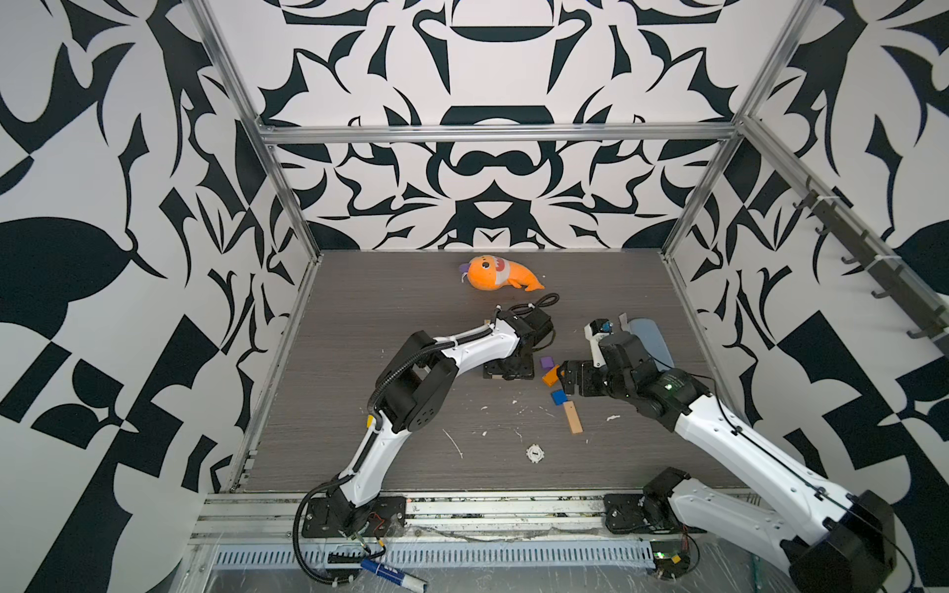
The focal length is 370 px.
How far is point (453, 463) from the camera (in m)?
0.82
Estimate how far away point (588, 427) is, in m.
0.85
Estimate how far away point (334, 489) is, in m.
0.65
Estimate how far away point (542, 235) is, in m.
1.24
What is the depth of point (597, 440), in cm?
85.4
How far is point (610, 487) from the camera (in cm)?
79.1
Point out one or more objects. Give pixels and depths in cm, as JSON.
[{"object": "natural wood long block", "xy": [573, 415], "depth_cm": 88.3}, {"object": "grey blue pouch", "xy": [647, 332], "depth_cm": 101.4}, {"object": "white gear shaped piece", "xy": [535, 452], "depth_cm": 83.3}, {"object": "orange plush fish toy", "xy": [483, 273], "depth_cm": 106.6}, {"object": "blue wood cube", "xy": [559, 398], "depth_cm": 90.3}]
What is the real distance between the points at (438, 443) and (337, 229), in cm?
74.8
